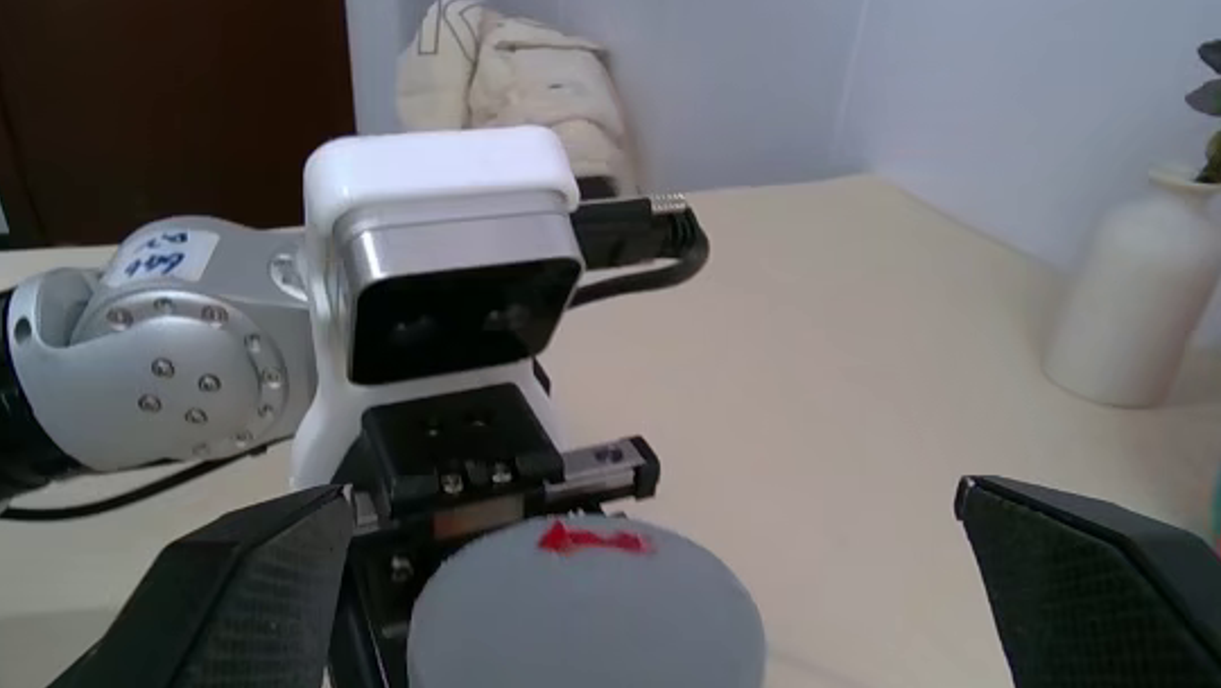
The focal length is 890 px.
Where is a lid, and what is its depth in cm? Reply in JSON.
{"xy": [582, 641], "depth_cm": 11.6}
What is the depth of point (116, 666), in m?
0.064
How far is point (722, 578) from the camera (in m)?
0.127
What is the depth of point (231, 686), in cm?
7.0
